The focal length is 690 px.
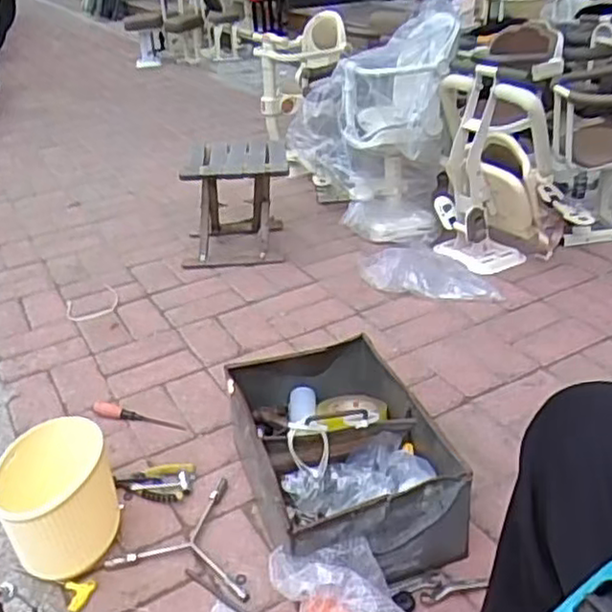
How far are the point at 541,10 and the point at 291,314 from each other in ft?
3.311

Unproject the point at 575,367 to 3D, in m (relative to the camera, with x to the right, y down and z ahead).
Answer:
(0.548, 0.125, 1.407)

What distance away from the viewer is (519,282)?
5.495ft

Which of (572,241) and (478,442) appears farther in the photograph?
(572,241)

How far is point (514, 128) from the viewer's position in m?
1.772

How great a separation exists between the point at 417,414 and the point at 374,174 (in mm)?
943

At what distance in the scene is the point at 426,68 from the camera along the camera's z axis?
1.655m

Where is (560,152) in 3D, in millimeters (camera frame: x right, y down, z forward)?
(679, -409, 1837)

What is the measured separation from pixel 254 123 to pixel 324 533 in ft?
7.365

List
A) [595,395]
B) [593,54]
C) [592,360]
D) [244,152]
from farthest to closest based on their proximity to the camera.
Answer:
[244,152], [593,54], [592,360], [595,395]

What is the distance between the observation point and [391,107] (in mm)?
1745

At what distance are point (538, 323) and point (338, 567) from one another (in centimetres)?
85.1

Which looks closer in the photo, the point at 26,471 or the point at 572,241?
the point at 26,471

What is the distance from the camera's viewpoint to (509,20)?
72.30 inches

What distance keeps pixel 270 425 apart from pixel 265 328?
1.344 ft

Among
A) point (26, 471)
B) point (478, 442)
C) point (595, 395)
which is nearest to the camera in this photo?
point (595, 395)

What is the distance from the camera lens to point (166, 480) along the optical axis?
1196 millimetres

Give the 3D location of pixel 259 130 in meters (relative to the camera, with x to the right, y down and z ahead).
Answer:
(-0.194, -0.725, 2.860)

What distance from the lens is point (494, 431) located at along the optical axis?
4.147ft

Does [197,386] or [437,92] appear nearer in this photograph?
[197,386]

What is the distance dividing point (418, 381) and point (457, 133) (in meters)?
0.683

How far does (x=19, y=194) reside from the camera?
2.307 meters

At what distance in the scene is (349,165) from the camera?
1.904 m
